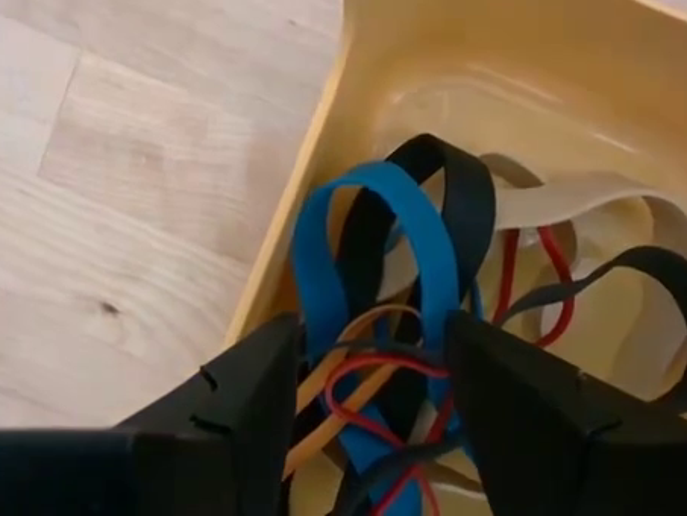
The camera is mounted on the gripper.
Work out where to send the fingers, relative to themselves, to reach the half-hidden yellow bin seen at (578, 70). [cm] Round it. right by 6, up by 5, forward by 5
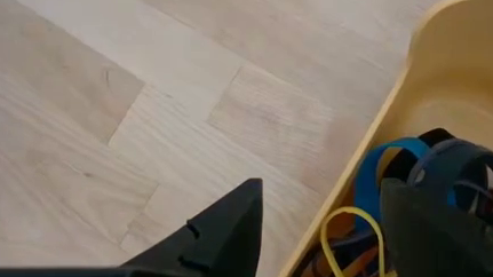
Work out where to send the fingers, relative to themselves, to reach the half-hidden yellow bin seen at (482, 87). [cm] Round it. right by 9, up by 1, forward by 9
